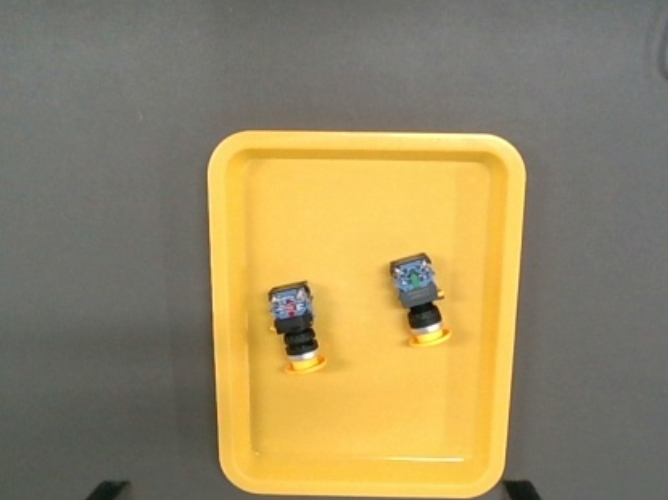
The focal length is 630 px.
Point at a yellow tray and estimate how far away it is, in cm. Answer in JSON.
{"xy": [317, 208], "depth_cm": 55.1}
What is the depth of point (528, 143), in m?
0.534
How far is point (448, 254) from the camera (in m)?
0.557
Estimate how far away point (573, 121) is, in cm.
52.8
